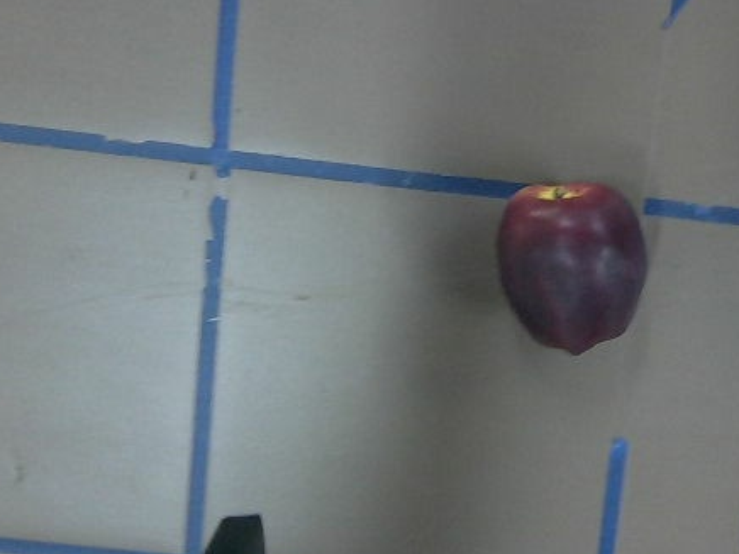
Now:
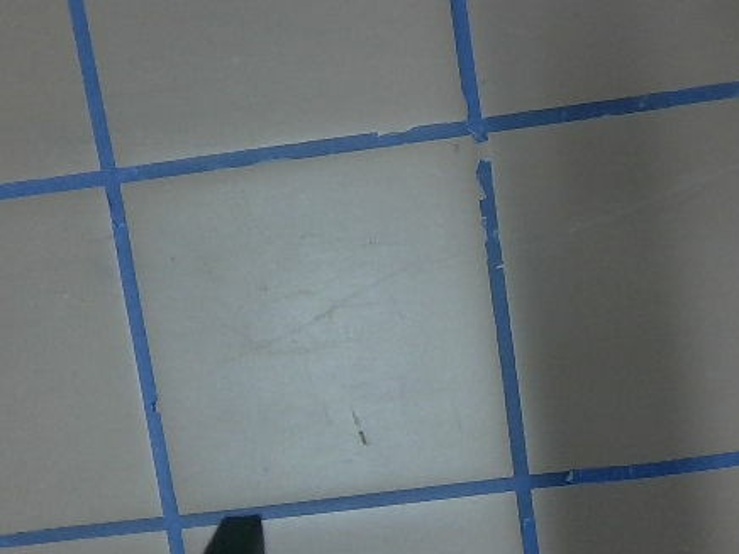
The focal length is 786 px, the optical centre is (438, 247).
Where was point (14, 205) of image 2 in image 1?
out of view
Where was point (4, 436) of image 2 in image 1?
out of view
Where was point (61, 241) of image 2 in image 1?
out of view
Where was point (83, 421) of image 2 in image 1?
out of view
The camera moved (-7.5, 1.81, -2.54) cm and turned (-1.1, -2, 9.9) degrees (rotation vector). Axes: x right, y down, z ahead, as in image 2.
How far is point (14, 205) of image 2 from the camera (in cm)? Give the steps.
Match in image 1: out of view, so can't triangulate
Estimated depth ≈ 51.1 cm
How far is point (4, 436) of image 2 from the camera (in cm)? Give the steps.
Match in image 1: out of view, so can't triangulate
Estimated depth ≈ 53.3 cm
